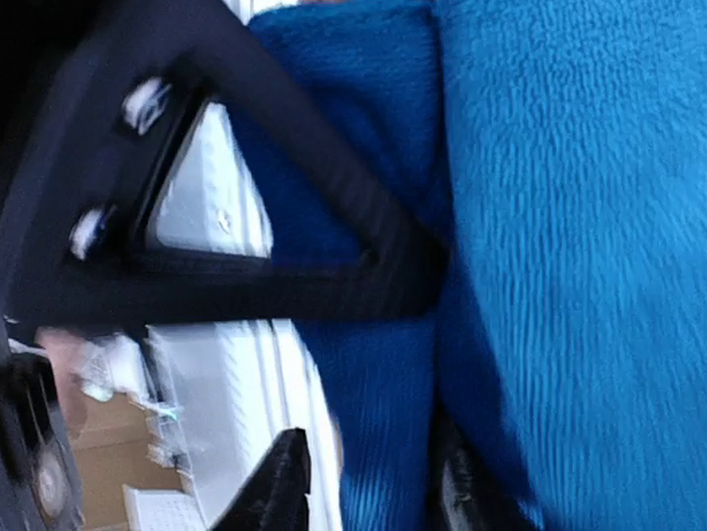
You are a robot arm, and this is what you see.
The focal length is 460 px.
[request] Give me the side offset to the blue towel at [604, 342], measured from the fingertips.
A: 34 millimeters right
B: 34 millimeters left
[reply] A
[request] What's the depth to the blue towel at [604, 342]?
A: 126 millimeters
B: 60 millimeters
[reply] B
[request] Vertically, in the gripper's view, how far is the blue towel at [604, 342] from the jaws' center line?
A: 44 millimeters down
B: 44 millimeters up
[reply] B
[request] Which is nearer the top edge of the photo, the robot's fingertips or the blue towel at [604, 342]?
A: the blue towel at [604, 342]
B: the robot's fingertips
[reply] A
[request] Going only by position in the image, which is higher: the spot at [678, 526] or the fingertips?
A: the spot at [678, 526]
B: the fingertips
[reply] B
